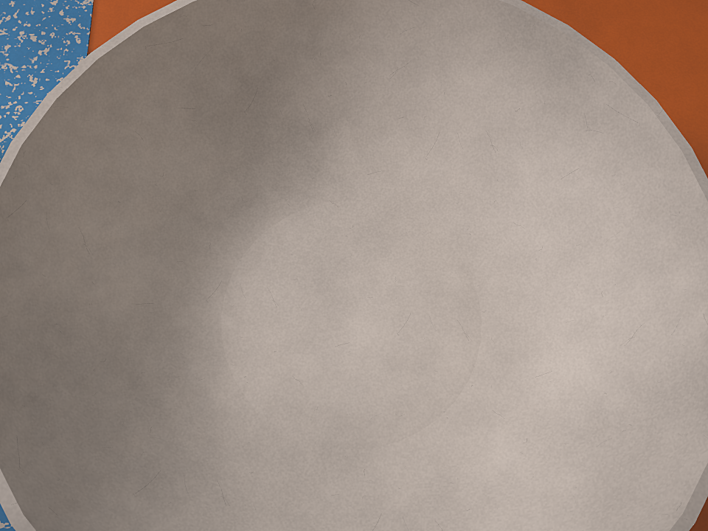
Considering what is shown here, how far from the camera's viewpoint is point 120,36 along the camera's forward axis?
19.9 centimetres

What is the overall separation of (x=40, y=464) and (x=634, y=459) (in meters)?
0.142

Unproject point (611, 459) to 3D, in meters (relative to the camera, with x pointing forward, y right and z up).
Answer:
(0.180, 0.065, -0.049)

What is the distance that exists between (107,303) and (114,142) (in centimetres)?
4.7

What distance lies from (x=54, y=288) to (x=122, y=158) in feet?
0.142

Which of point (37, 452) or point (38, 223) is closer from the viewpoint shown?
point (37, 452)

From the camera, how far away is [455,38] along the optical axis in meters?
0.218

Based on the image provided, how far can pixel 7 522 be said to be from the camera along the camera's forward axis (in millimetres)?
196

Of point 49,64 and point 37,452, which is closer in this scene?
point 37,452

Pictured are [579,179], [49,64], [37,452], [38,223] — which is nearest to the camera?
[37,452]

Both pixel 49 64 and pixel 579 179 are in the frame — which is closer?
pixel 579 179

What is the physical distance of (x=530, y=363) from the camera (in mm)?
209

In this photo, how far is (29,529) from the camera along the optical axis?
15.0 centimetres

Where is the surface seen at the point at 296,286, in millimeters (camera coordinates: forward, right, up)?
(220, -18, -6)

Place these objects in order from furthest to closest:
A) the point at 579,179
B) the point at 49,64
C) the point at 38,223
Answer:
the point at 49,64 > the point at 579,179 > the point at 38,223

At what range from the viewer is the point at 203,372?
208mm

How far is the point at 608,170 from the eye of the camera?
0.207 m

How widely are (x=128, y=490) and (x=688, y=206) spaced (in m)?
0.161

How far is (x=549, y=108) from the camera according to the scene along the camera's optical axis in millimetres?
215

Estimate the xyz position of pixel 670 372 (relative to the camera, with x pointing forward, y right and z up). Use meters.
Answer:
(0.182, 0.080, -0.027)

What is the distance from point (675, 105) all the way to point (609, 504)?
150mm

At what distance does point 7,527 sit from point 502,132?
18.3 centimetres

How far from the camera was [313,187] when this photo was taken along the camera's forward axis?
23.2 centimetres
